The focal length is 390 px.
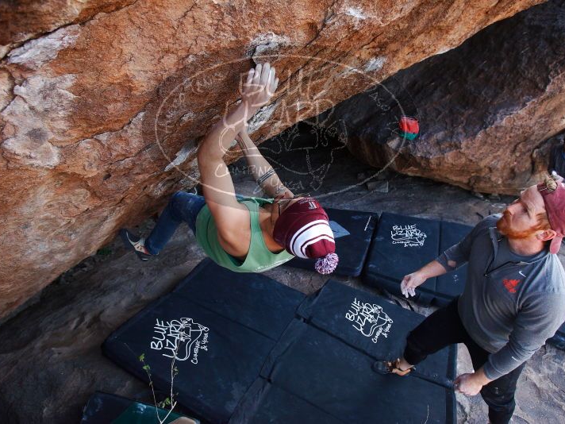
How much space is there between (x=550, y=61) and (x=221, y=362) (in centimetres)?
410

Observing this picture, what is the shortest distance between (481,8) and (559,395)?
9.20 ft

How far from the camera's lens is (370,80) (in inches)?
116

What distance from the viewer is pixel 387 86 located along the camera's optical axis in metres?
4.70

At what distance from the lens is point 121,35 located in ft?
4.81

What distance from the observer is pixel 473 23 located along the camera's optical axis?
99.7 inches

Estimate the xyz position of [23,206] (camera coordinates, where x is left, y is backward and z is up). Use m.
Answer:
(1.33, -2.01, 0.03)

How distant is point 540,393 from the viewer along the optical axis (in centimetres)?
294

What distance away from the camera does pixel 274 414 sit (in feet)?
8.39

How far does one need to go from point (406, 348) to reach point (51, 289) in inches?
123

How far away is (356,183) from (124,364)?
3.63 metres

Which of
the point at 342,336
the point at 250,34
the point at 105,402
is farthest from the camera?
the point at 342,336

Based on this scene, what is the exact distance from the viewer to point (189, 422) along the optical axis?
6.97 feet

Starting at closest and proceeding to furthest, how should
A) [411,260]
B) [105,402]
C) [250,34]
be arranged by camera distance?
[250,34], [105,402], [411,260]

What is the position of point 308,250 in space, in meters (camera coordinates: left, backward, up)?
(-0.11, -1.62, -0.16)

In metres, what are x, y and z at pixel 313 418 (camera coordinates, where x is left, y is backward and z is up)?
(-0.20, -2.55, -1.34)

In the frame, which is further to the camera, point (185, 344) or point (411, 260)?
point (411, 260)

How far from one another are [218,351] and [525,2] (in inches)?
121

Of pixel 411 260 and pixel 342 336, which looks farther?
pixel 411 260

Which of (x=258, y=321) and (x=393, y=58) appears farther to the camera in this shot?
(x=258, y=321)

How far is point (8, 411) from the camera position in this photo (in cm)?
249

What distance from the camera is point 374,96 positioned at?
4.77 meters

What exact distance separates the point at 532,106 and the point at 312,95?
8.46ft
